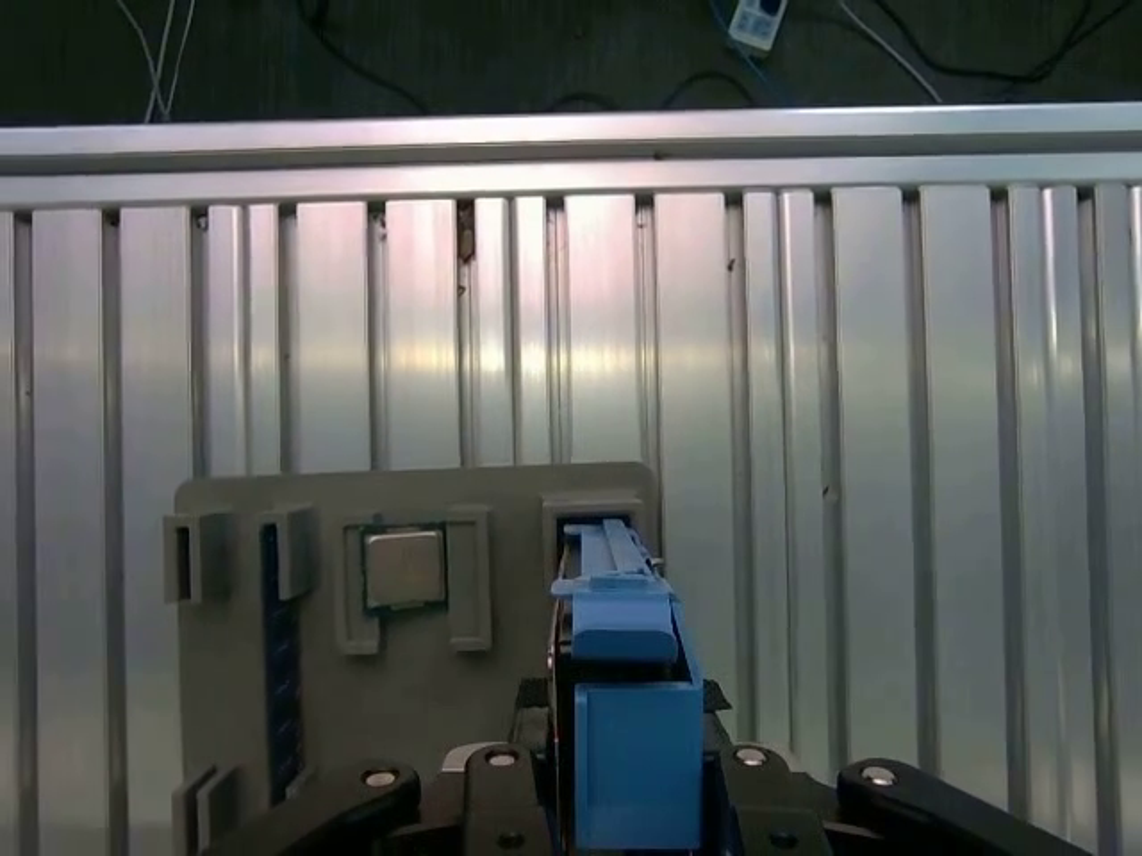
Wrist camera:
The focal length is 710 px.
- Looking at the processor chip @ column 405, row 567, how wide is it?
A) 0.7 in B) 1.3 in C) 0.4 in D) 0.2 in
- B
- how far apart the processor chip @ column 405, row 567 and the holder plate @ column 231, row 712
A) 6.6 in B) 4.0 in
- B
